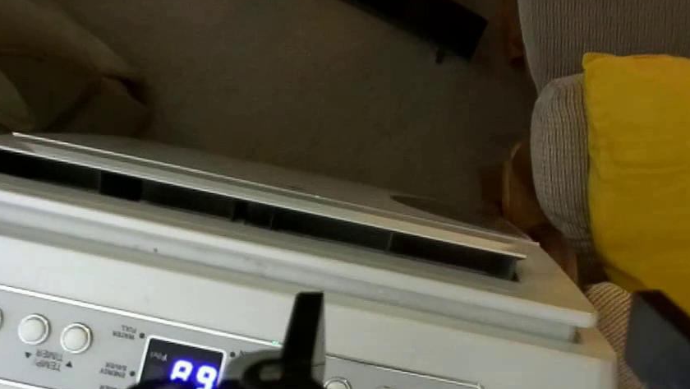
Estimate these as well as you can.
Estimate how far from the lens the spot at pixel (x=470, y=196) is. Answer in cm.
114.2 centimeters.

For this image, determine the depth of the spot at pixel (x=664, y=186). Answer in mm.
Maybe 559 millimeters.

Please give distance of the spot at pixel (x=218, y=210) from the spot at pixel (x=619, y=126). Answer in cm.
Estimated: 38.1 centimeters.

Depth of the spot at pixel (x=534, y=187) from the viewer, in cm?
About 71.2 centimeters from the camera.

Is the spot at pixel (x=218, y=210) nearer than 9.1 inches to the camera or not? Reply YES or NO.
NO.

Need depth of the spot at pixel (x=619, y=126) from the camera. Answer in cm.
About 56.8 centimeters from the camera.

